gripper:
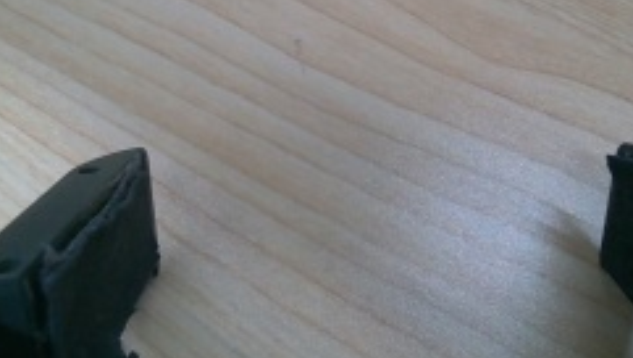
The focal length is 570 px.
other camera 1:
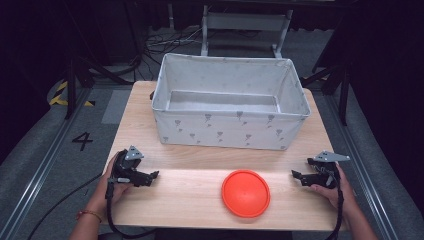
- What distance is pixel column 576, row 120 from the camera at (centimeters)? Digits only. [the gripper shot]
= 11.7
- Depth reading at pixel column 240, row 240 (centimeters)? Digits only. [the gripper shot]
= 10.8
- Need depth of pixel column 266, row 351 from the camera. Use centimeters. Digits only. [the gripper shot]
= 10.0
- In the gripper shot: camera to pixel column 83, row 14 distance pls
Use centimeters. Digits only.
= 13.1
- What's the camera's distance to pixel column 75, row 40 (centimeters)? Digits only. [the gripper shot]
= 12.7
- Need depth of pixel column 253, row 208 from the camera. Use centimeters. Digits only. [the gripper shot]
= 11.1
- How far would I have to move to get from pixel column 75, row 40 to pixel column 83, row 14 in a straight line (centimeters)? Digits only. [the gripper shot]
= 0.8
